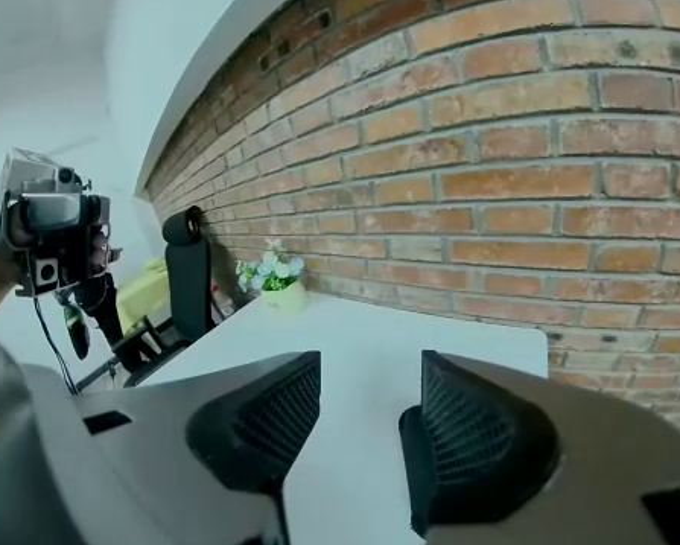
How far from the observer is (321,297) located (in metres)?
0.683

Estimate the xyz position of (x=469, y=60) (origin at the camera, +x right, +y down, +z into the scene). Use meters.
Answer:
(0.174, -0.291, 0.207)

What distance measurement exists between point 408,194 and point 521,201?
188 millimetres

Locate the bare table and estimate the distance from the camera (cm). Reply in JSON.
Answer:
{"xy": [355, 341], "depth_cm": 49.5}

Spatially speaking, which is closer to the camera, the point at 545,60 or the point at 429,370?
the point at 429,370

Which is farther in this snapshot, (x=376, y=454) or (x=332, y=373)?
(x=332, y=373)

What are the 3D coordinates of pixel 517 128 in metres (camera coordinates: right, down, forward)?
(0.241, -0.192, 0.221)

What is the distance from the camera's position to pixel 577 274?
0.258 metres

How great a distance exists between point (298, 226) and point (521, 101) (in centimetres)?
55.6

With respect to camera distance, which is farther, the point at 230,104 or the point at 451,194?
the point at 230,104

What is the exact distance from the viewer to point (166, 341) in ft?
7.019

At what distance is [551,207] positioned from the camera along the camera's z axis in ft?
0.798

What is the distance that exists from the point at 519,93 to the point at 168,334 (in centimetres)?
307.6

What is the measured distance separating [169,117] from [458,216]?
980 mm

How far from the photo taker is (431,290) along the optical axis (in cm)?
45.5

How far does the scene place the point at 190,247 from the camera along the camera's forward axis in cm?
103.1

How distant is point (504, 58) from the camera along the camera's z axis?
17.9cm

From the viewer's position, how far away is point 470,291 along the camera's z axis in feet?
1.307
